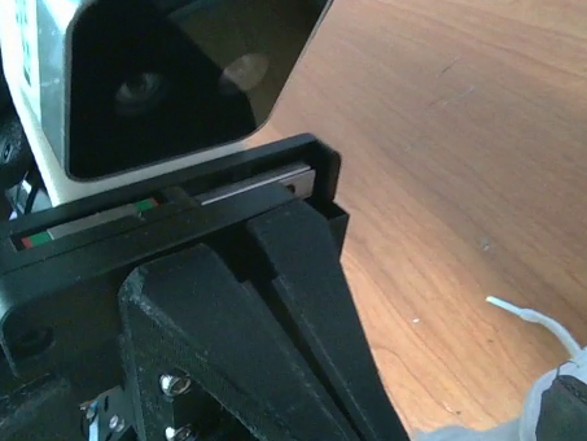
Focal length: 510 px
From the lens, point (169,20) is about 6.6 centimetres away.
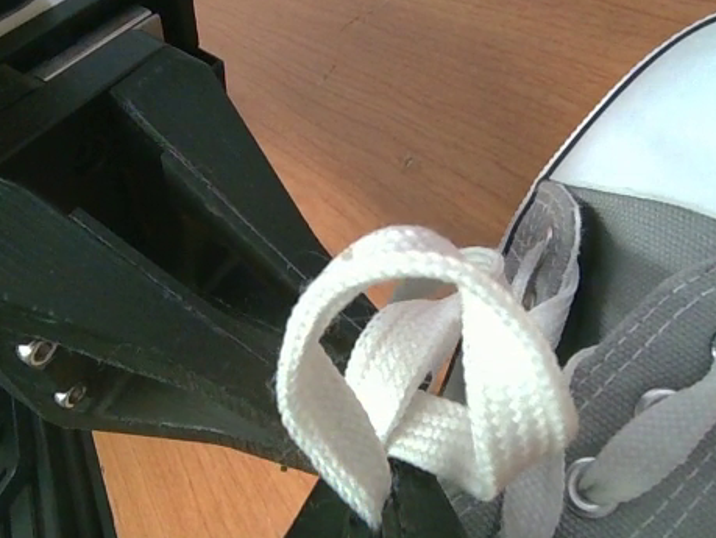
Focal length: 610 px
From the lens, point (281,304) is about 11.4 centimetres away.
